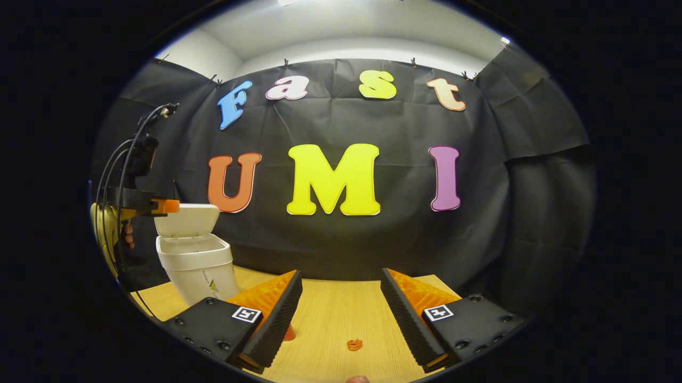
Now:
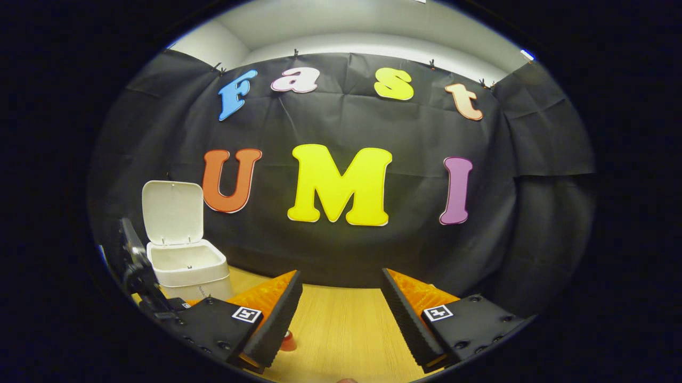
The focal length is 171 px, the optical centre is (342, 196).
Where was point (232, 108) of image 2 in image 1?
[231, 117]
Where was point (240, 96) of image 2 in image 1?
[237, 105]
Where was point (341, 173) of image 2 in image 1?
[333, 168]
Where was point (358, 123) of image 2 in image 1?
[345, 122]
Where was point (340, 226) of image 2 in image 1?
[335, 217]
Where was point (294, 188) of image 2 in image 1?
[292, 185]
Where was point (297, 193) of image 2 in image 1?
[294, 190]
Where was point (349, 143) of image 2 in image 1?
[339, 141]
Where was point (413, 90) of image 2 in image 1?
[395, 88]
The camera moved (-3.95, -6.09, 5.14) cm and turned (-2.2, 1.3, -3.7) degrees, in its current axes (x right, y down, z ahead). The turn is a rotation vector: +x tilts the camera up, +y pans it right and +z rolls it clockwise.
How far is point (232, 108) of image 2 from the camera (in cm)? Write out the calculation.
Match in image 1: (231, 117)
Lens distortion: too large to triangulate
Estimated depth ≈ 66.0 cm
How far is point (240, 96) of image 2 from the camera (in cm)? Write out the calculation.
Match in image 1: (237, 105)
Lens distortion: too large to triangulate
Estimated depth ≈ 65.9 cm
